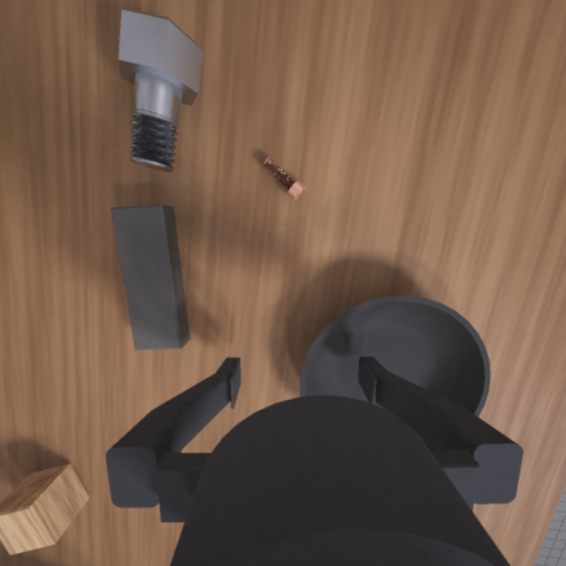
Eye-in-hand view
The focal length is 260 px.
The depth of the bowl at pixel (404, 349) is 156mm.
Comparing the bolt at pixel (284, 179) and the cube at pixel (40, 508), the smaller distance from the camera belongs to the bolt.
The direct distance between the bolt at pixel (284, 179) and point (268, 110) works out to 36mm.
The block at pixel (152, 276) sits 138mm from the camera.
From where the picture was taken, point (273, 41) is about 129mm away.
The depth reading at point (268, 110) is 135mm.
